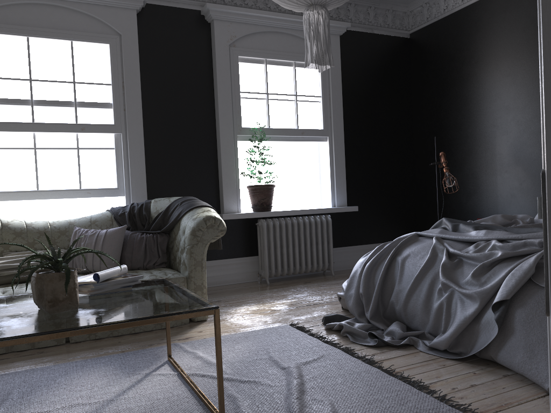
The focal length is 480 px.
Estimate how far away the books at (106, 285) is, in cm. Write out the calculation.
Edges: (78, 289), (140, 280)
Physical size ≈ 36.2 cm
Apparent size = √((140 - 78)² + (289 - 280)²) = 63 px
Distance = focal length · physical size / apparent size = 480 · 36.2 / 63 = 275.8 cm
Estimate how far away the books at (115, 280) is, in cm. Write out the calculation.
Edges: (79, 282), (143, 277)
Physical size ≈ 37.4 cm
Apparent size = √((143 - 79)² + (282 - 277)²) = 64 px
Distance = focal length · physical size / apparent size = 480 · 37.4 / 64 = 280.5 cm
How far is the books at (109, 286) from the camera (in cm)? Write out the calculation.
Edges: (78, 289), (139, 283)
Physical size ≈ 36.0 cm
Apparent size = √((139 - 78)² + (289 - 283)²) = 61 px
Distance = focal length · physical size / apparent size = 480 · 36.0 / 61 = 283.3 cm
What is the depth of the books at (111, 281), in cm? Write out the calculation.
Edges: (78, 284), (142, 278)
Physical size ≈ 37.3 cm
Apparent size = √((142 - 78)² + (284 - 278)²) = 64 px
Distance = focal length · physical size / apparent size = 480 · 37.3 / 64 = 279.8 cm
